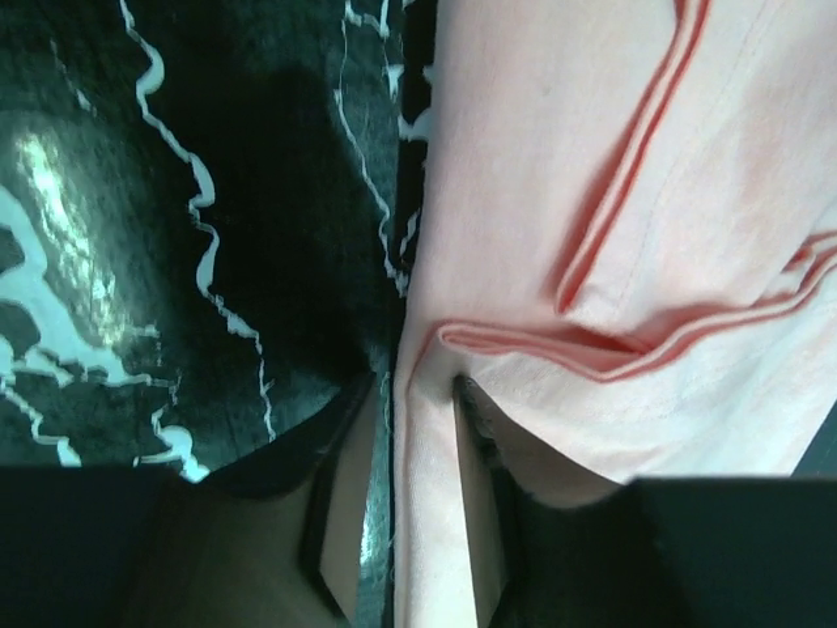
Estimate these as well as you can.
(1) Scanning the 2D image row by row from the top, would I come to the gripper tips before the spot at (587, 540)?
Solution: Yes.
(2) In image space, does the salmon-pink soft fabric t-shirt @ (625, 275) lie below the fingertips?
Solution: No.
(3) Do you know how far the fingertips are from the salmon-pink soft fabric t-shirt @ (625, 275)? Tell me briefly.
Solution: It's 7.2 centimetres.
